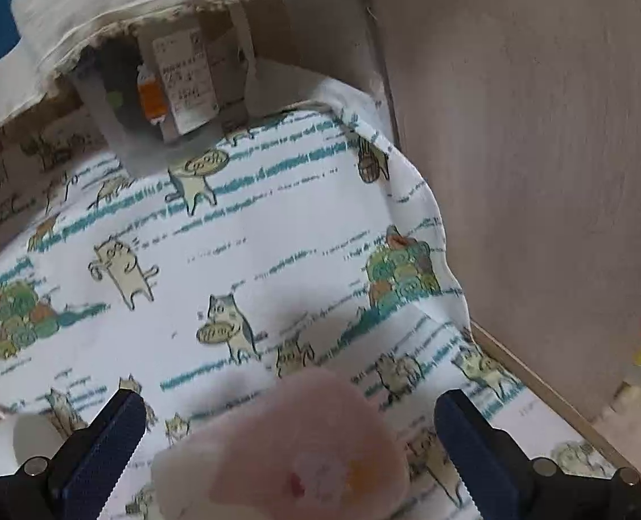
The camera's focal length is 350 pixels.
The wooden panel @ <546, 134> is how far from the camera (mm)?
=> ~132 millimeters
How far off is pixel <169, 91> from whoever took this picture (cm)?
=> ~16.3 centimeters
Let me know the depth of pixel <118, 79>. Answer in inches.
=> ~5.8 inches
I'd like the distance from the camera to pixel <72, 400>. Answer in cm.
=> ~19.9 centimeters
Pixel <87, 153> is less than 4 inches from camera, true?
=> nope
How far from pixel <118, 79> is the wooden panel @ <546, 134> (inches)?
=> ~8.5 inches
